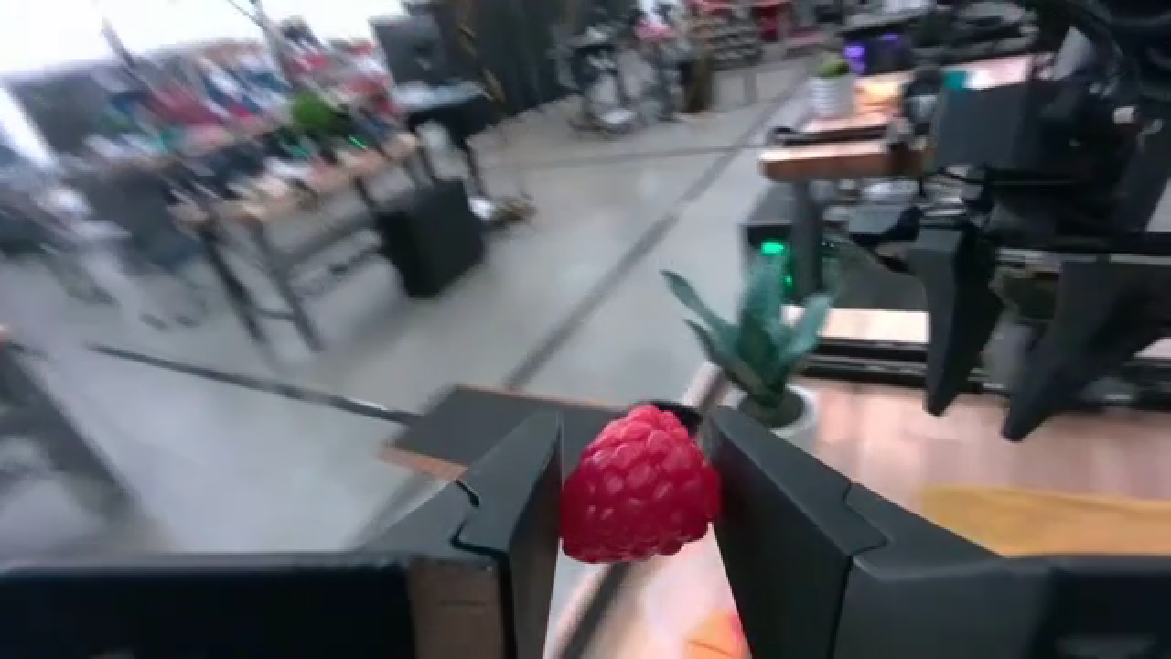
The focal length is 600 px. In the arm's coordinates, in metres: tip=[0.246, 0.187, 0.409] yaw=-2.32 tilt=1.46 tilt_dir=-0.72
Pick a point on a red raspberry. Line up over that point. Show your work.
Red raspberry: at (637, 484)
Where the gripper would land: (643, 438)
Error right in the picture ≈ -0.001 m
Error up in the picture ≈ -0.018 m
Picture right, in the arm's axes = (cos(yaw), sin(yaw)) = (cos(-2.32), sin(-2.32)) = (-0.681, -0.732)
Picture up, in the arm's axes = (-sin(yaw), cos(yaw)) = (0.732, -0.681)
Move = error right * picture right + error up * picture up = -0.001 * (-0.681, -0.732) + (-0.018) * (0.732, -0.681) = (-0.012, 0.013) m
Goal = tip + move = (0.246, 0.187) + (-0.012, 0.013) = (0.234, 0.200) m
Length of the move = sqrt((-0.012)^2 + 0.013^2) = 0.018 m
Already lined up (within 0.02 m)? 0.018 < 0.02, so yes
